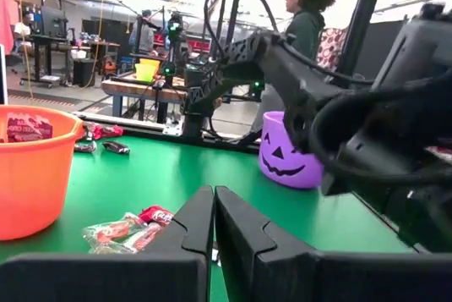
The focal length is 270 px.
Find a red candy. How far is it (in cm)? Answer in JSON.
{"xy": [27, 127], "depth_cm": 38.5}
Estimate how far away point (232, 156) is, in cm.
71.6
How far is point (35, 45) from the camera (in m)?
4.741
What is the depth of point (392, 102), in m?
0.184
